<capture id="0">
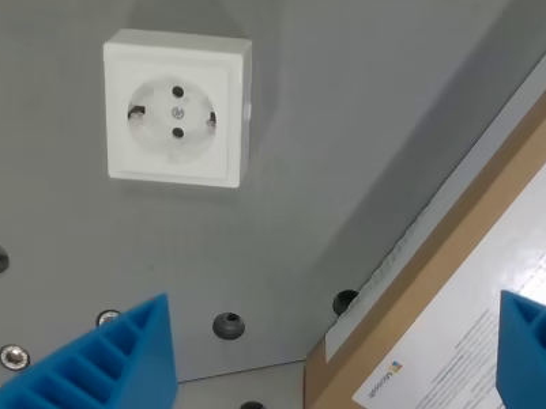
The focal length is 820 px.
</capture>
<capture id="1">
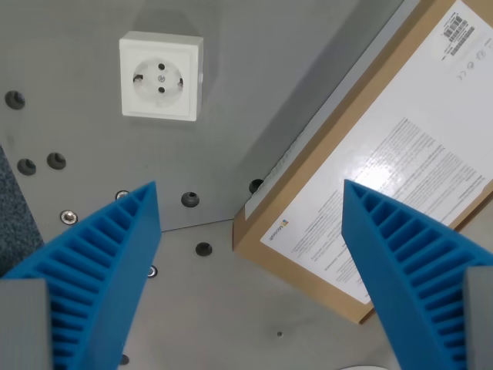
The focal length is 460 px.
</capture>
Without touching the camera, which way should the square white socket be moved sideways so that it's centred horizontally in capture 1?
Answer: Right
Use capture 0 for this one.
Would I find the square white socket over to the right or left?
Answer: Left
